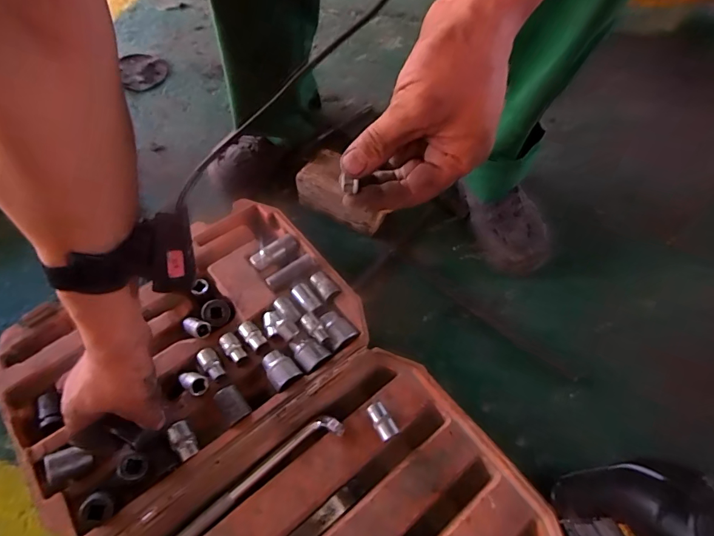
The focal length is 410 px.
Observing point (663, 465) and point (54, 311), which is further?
point (54, 311)

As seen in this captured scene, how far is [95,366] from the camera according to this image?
12.99 inches

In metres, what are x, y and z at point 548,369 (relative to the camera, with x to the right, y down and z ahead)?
(0.252, 0.134, 0.542)

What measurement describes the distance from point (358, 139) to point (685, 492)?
0.333 meters

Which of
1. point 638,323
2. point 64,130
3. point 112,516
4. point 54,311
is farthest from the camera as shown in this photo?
point 638,323

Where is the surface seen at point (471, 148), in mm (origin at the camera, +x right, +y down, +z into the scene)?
(69, -73, 251)

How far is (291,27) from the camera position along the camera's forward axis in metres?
0.513

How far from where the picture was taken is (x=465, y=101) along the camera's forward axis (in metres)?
0.234

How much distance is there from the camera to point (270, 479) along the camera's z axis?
43.1cm

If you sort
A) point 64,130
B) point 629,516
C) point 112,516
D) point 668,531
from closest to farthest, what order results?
1. point 64,130
2. point 668,531
3. point 629,516
4. point 112,516

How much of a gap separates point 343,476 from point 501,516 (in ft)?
0.536

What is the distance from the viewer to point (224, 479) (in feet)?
1.368

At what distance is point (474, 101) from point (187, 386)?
405mm

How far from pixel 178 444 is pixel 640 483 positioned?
41.4cm

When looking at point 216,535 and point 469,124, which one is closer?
point 469,124

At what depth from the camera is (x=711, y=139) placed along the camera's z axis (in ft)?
2.528

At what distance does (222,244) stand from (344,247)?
17.6 cm

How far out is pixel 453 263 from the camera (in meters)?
0.615

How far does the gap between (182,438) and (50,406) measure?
166mm

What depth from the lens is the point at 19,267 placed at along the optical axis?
56.6cm

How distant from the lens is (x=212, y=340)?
0.490 meters

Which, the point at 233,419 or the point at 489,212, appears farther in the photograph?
the point at 489,212

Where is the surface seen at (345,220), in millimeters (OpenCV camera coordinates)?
(-18, -73, 626)
